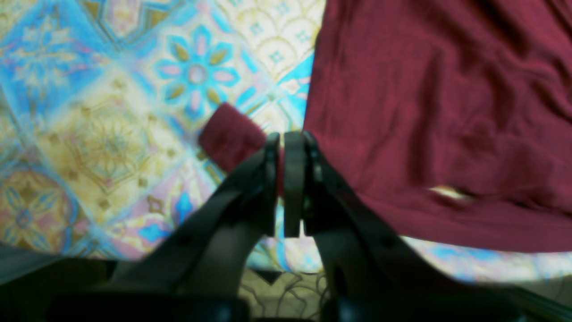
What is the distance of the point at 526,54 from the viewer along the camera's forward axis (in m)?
0.207

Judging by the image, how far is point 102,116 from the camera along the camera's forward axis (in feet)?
0.606

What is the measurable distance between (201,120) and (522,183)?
0.891ft

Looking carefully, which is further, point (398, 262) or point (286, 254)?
point (286, 254)

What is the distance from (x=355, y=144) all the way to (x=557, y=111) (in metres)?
0.186

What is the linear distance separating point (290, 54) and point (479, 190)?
0.193m

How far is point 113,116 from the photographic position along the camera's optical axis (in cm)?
18.5

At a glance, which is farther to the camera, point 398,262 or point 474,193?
point 474,193

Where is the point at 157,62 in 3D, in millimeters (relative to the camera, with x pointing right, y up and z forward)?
(-104, 79, 188)

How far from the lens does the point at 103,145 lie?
185mm

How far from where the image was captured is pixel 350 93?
199 millimetres

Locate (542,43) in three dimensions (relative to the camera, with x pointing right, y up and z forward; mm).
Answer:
(222, 106, 209)

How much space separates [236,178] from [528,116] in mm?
257

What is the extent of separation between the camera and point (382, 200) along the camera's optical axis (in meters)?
0.198

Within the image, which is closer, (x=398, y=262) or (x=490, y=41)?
(x=398, y=262)

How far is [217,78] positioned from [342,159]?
0.119 m

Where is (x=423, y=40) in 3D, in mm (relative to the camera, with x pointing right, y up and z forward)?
(112, 104, 203)

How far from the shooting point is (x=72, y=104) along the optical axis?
7.19 inches

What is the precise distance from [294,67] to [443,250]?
19.6cm

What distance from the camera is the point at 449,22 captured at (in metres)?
0.205

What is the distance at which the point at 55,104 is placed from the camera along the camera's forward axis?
0.182m
